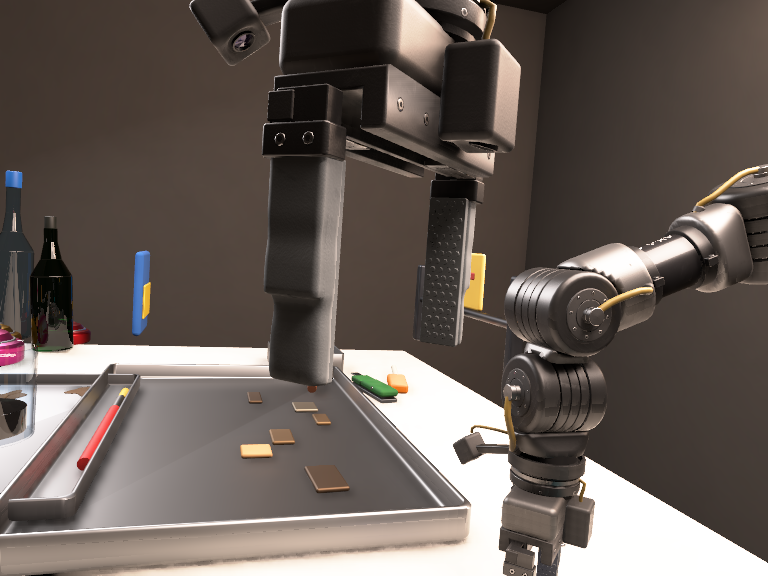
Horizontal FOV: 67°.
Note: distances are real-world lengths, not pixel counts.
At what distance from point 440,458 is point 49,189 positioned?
2393 mm

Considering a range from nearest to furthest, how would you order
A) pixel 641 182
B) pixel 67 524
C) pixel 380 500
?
pixel 67 524 < pixel 380 500 < pixel 641 182

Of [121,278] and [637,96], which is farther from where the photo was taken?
[121,278]

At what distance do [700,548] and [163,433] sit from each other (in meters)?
0.852

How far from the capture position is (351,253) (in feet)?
9.991

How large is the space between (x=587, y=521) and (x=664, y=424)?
6.593 ft

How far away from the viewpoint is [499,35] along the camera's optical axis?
3.182m

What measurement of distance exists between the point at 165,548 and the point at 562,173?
2806 millimetres

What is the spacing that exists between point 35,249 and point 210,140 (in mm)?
934

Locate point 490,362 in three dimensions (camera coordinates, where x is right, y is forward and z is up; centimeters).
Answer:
(61.1, 332.5, -42.7)

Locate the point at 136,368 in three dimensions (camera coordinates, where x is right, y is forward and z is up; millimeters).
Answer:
(-599, 1403, -195)

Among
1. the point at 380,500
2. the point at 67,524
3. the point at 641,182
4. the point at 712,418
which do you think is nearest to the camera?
the point at 67,524

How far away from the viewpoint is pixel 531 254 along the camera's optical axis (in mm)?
3278

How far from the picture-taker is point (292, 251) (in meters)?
0.185

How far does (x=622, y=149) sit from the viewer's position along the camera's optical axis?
8.476ft

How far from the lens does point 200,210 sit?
281.7 centimetres

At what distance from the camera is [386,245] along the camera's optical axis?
3.095 metres

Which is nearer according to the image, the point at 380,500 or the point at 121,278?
the point at 380,500

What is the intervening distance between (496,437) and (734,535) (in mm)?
1333

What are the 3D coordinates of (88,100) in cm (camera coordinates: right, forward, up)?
(-134.8, 264.4, 85.5)

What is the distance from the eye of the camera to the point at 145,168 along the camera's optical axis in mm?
2733

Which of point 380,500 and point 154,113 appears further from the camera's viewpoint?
point 154,113

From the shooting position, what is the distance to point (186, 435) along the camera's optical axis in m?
1.023
